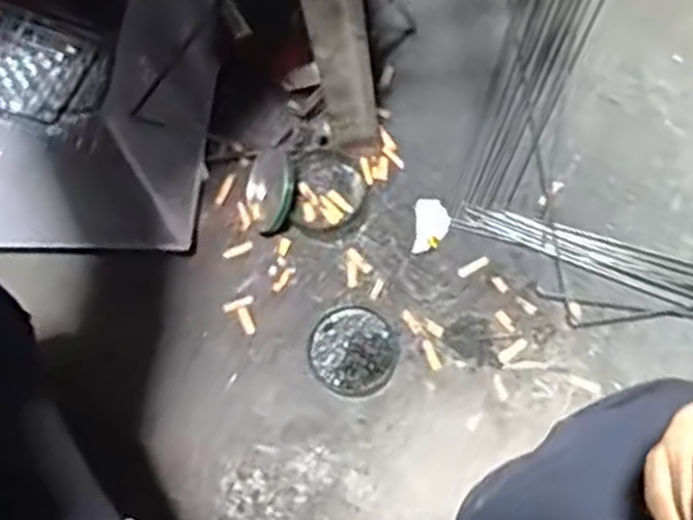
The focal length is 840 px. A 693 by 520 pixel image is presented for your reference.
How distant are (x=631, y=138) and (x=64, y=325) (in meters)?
0.672

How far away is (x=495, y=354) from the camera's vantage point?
0.905m

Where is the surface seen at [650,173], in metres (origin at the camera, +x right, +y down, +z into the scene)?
(0.358, -0.103, 0.964)

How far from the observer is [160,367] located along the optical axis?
36.95 inches

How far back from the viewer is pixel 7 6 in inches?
30.29

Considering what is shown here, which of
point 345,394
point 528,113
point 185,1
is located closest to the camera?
point 185,1

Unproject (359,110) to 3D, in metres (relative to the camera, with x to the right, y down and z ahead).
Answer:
(0.015, -0.149, 0.859)

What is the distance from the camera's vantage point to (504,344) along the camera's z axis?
908mm

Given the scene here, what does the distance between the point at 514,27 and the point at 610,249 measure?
0.308m

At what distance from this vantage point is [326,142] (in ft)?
3.203

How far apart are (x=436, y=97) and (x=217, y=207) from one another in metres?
0.288

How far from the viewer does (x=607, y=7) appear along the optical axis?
3.427ft

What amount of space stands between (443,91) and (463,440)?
413 millimetres

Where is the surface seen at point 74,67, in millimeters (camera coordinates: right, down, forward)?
(-239, -169, 793)

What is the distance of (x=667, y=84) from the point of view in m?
1.005

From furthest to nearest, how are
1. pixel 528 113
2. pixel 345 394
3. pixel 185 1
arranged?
pixel 528 113 → pixel 345 394 → pixel 185 1

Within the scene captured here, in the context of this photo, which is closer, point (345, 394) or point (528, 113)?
point (345, 394)

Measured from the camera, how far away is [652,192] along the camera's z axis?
0.955 m

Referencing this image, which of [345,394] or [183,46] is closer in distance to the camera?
[183,46]

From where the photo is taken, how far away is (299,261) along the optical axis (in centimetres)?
96.0

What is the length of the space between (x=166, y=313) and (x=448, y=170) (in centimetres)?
35.5

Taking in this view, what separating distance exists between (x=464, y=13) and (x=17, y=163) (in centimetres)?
57.0
